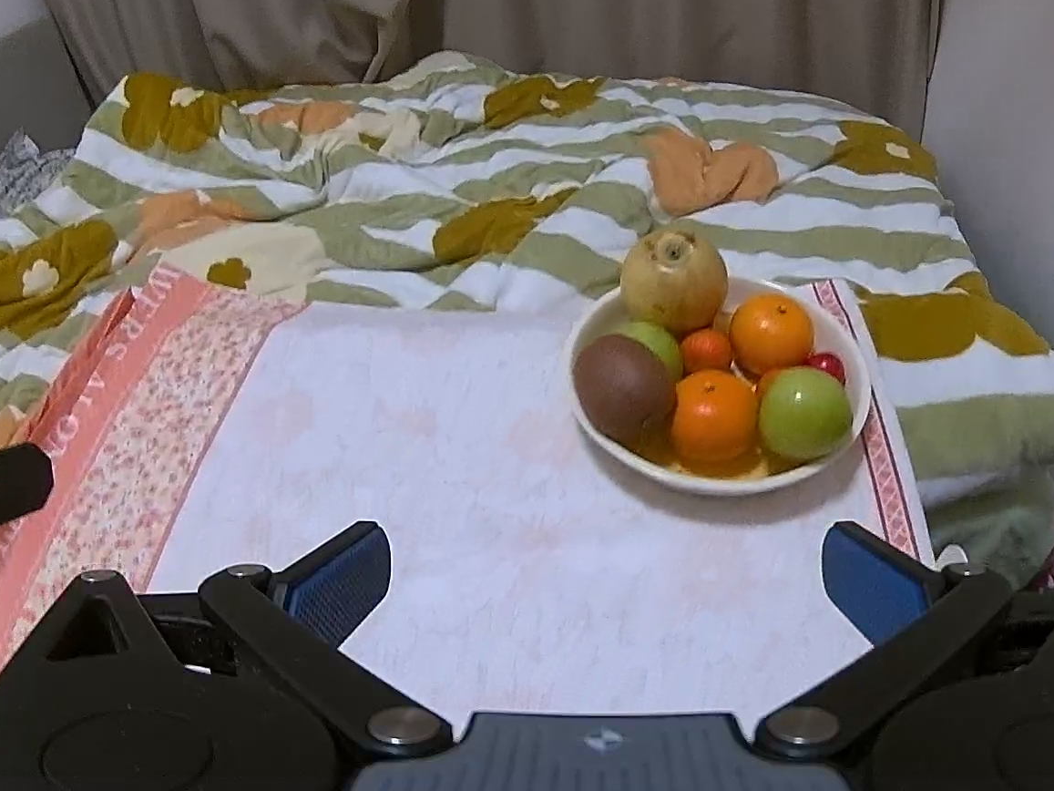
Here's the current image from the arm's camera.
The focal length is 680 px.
The green apple at (806, 417) width? Roughly is fine. -> about 5 cm
please estimate depth for the bowl
Roughly is fine. -> about 46 cm
Say the depth of the green apple at (806, 417). Roughly is fine. -> about 36 cm
